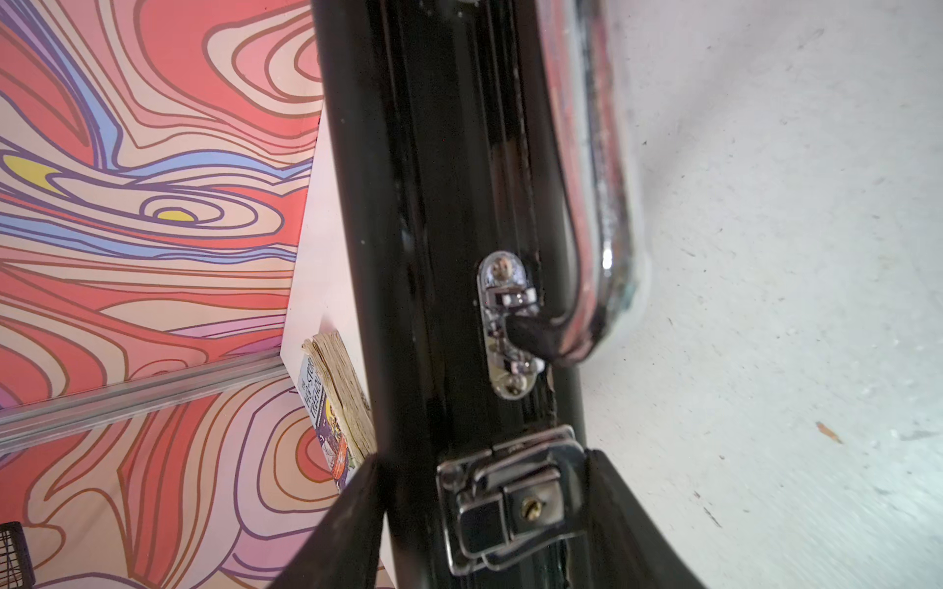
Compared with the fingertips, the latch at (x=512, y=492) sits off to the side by 9 mm right.
